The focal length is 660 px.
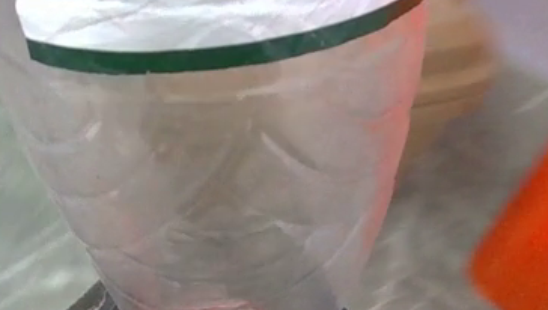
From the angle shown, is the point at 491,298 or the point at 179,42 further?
the point at 491,298

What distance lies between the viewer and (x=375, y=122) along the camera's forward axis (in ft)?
0.246

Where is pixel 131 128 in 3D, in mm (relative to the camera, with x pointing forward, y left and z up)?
(64, 14, 3)

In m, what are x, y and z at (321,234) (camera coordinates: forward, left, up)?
(0.080, -0.006, -0.010)

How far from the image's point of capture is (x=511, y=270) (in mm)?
462

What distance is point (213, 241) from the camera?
7.4 cm

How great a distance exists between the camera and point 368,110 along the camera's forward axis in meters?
0.073

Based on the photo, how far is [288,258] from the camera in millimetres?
80

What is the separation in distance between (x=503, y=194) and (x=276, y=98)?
1.796 feet

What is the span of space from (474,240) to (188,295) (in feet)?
1.637

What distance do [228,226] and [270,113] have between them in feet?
0.048

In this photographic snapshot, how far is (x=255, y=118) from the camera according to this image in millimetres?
66

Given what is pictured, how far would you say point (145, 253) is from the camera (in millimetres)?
75

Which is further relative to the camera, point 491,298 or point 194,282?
point 491,298

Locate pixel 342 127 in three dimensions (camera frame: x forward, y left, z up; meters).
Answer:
(0.072, -0.007, 0.003)

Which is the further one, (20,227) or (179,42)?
(20,227)

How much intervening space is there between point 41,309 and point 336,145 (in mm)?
448

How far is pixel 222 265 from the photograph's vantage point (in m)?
0.077

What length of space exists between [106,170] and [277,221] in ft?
0.066

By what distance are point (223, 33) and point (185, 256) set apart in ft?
0.091

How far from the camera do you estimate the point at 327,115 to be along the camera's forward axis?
70mm
